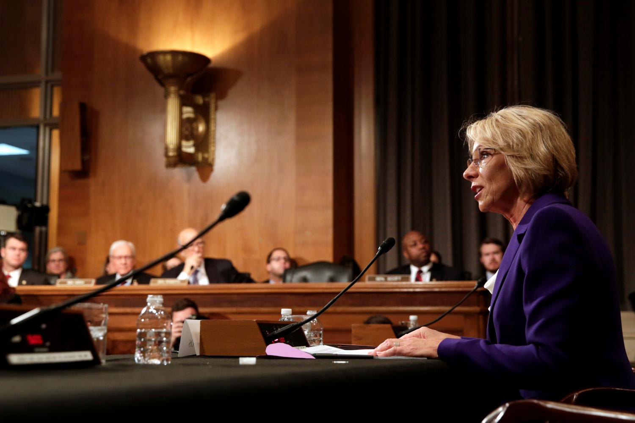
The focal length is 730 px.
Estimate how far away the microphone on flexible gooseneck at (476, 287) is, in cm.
284.0
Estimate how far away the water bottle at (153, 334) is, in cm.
176.1
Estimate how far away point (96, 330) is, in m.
1.624
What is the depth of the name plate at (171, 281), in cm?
545.7
